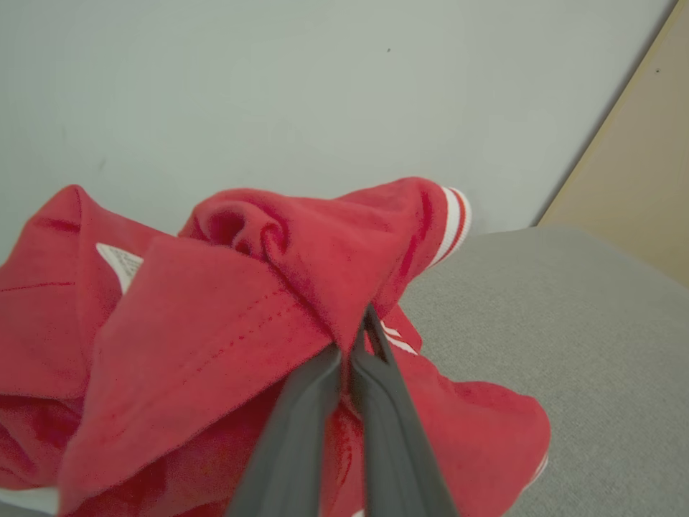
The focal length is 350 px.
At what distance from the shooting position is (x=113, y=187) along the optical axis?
1.164ft

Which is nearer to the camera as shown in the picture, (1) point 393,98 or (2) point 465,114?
(1) point 393,98

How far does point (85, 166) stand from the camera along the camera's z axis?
0.33m

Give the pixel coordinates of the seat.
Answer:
(610, 345)

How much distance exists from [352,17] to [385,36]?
0.05 m

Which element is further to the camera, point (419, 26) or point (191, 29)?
point (419, 26)

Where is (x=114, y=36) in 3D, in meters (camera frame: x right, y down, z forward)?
(-0.192, -0.185, 0.295)

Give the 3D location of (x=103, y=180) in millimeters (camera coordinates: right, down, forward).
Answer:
(-238, -77, 346)

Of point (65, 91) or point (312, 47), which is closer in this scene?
point (65, 91)

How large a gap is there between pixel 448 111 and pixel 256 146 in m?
0.31

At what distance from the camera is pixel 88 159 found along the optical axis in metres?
0.33

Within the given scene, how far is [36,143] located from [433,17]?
448 mm

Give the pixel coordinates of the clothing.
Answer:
[201, 324]

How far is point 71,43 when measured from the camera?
0.927ft

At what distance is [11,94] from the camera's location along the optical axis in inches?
10.99

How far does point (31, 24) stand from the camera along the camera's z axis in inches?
10.31

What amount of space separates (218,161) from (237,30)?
0.13m

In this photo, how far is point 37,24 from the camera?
0.867 ft

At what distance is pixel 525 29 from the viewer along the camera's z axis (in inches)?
20.50
